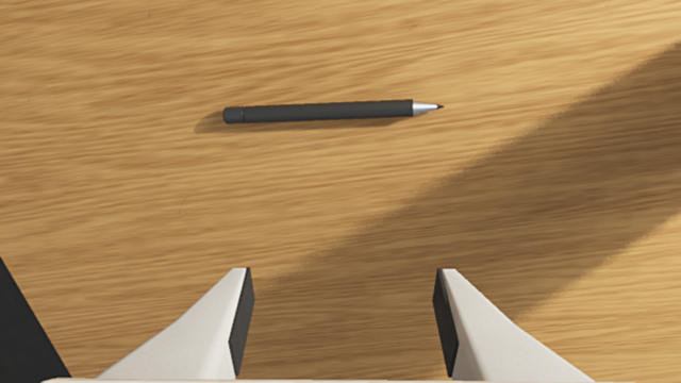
Compute the norm of the vector from the pen near (326,111) to the point at (215,278). Answer in millimetres. Number only.
121
Compute the norm of the vector from the point at (87,196) to the point at (514,86). Answer in millimetres. Number only.
220
Compute the norm of the vector from the point at (595,225) to the point at (355,312). Answer in millimetres. Number only.
139
Compute the norm of the vector from the point at (78,87) to the point at (582,142). Answer in millimetres. Number only.
240
